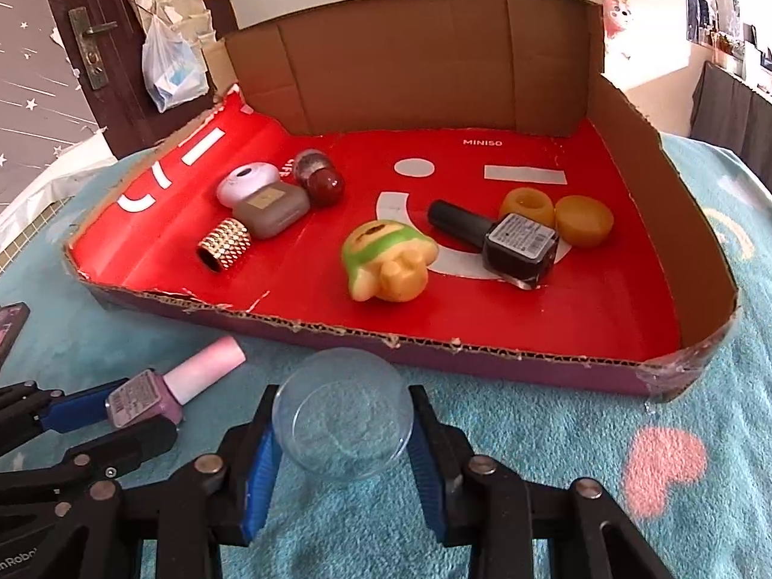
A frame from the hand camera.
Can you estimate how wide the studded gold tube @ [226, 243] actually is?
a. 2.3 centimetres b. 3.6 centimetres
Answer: b
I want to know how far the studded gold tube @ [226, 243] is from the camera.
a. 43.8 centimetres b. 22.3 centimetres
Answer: b
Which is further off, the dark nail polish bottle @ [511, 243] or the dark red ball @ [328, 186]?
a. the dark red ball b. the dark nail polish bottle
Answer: a
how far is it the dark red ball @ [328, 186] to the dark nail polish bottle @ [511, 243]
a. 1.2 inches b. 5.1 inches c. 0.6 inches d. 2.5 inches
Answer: b
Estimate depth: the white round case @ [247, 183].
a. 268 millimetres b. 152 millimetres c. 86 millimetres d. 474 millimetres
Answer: a
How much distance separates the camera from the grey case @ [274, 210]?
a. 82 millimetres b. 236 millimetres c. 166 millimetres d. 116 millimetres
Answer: b
